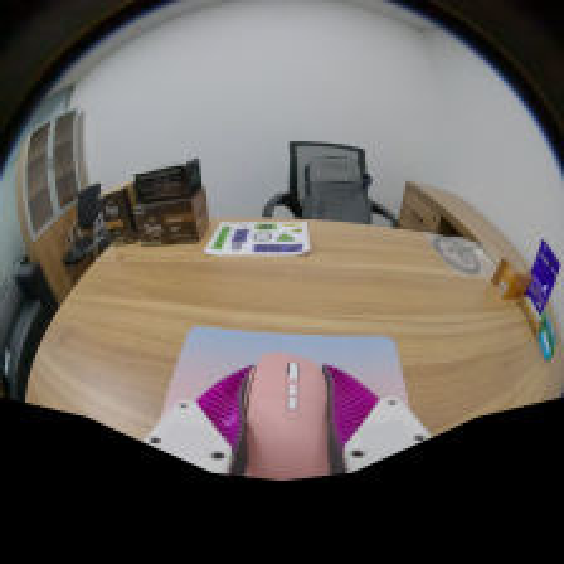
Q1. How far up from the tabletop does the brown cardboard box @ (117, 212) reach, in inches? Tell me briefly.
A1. It's 5.4 in tall.

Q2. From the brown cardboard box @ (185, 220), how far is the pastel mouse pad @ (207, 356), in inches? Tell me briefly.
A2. approx 11.5 in

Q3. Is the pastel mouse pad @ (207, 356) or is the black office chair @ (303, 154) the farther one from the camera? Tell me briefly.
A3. I think the black office chair.

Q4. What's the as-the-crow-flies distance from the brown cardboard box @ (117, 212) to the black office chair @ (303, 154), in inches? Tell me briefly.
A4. Around 38.1 in.

